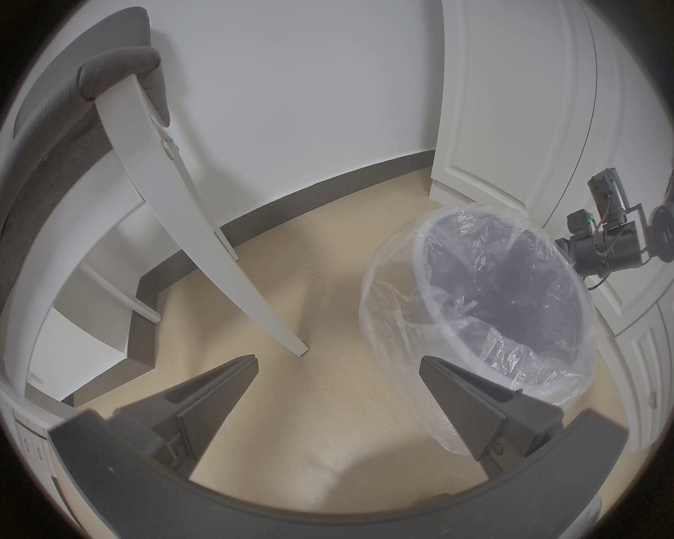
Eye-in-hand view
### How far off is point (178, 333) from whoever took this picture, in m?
approximately 0.390 m

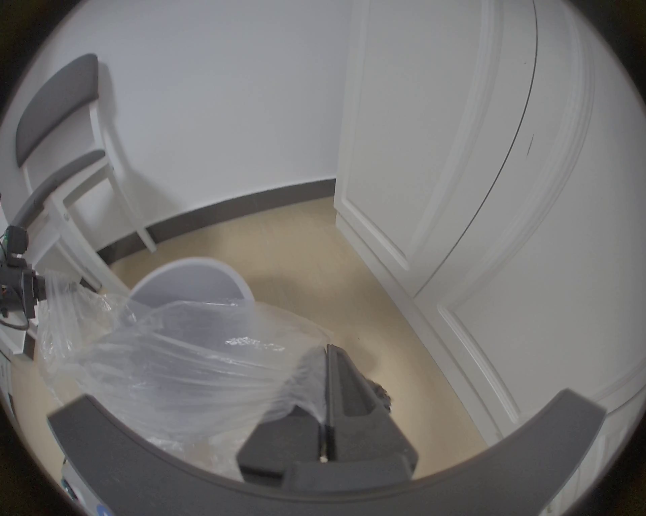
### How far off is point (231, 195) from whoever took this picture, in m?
approximately 0.600 m

